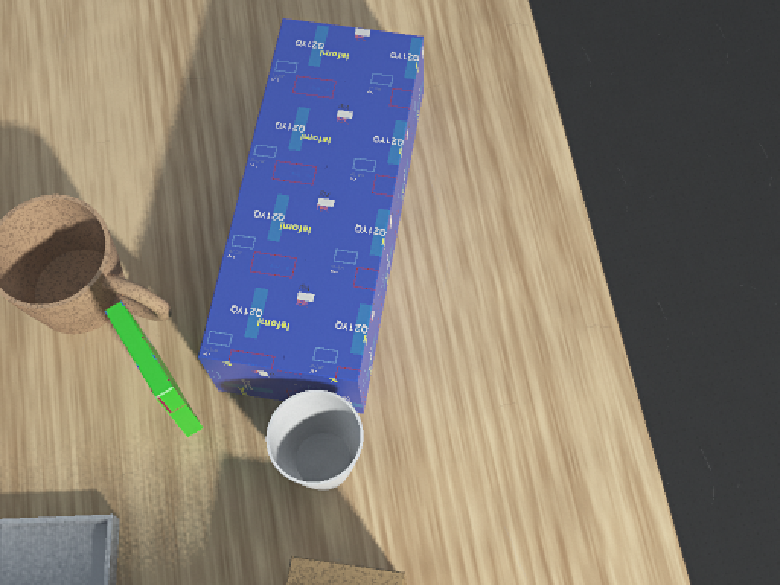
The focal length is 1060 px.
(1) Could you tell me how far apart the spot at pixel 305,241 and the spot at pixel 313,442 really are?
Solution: 0.128m.
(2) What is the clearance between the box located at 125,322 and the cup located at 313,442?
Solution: 0.053m.
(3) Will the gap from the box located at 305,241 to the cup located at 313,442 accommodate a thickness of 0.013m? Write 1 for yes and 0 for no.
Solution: 0
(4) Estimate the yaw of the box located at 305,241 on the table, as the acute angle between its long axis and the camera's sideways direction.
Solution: 80 degrees.
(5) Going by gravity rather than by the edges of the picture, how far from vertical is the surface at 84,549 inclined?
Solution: 90 degrees.
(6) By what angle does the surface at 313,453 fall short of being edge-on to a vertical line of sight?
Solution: 90 degrees.
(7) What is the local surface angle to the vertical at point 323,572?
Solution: 90 degrees.
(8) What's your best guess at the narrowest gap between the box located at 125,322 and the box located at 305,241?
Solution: 0.020m.
